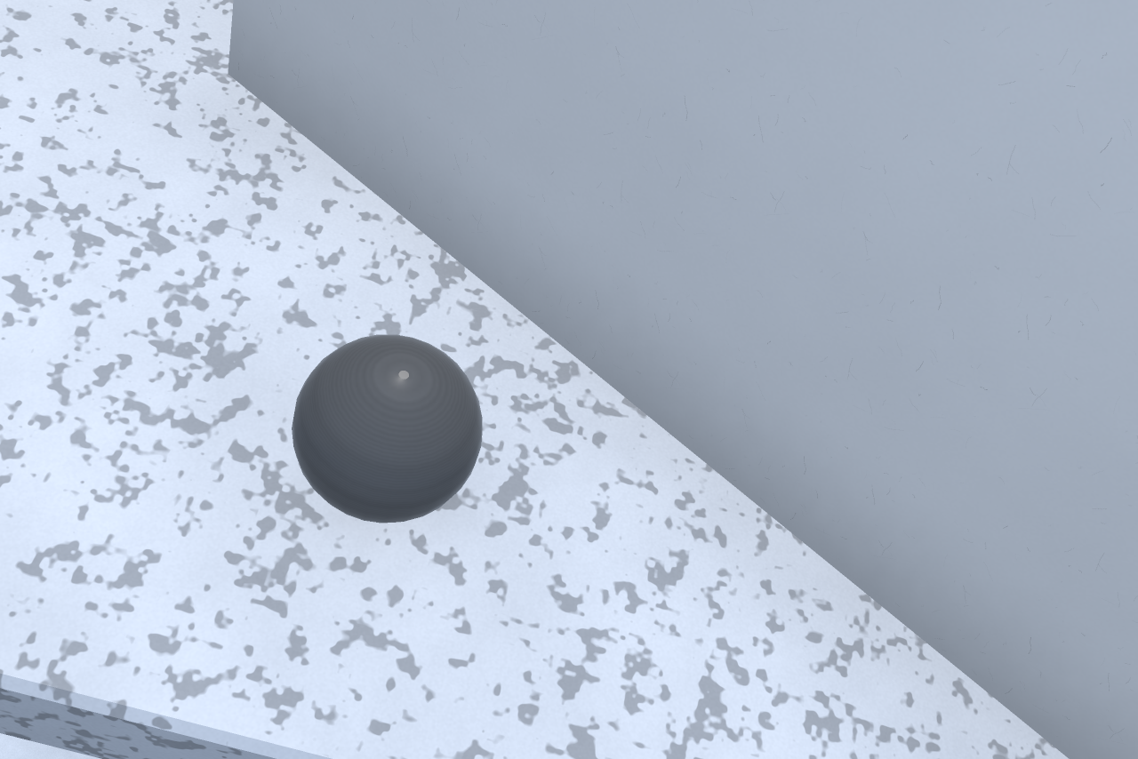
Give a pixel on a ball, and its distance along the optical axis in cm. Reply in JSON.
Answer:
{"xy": [387, 428], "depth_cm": 24.7}

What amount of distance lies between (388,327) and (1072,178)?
0.16 m

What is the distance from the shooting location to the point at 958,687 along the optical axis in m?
0.29

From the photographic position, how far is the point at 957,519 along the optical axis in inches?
10.59

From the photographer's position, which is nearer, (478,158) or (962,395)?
(962,395)

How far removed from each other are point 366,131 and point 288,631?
0.427ft

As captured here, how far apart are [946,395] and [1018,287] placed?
32mm

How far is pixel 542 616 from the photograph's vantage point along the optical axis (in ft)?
0.90

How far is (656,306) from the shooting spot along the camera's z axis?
28.9cm

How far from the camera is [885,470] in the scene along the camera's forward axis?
0.899 feet

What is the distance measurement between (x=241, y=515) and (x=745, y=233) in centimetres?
12.2

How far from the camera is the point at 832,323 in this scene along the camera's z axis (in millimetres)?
260

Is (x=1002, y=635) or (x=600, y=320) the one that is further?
(x=600, y=320)

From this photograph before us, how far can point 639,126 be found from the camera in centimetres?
26.2

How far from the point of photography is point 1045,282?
0.22 m

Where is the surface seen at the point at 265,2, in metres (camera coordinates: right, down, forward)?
(-0.076, -0.094, 0.315)

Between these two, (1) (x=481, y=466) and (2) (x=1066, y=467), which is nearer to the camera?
(2) (x=1066, y=467)

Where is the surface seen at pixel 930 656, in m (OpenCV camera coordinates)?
(0.085, 0.065, 0.295)
